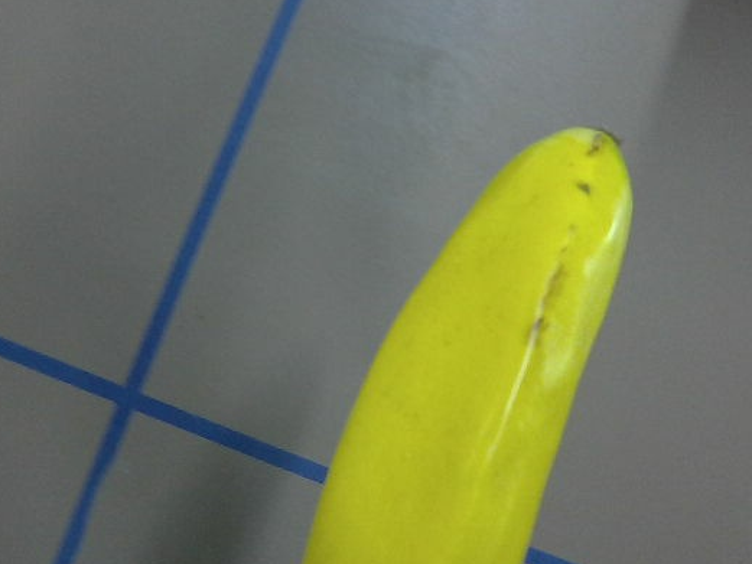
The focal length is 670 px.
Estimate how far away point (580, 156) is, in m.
0.16
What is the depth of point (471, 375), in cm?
13.0
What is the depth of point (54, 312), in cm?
38.4
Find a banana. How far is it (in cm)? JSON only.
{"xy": [430, 499], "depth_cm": 12.4}
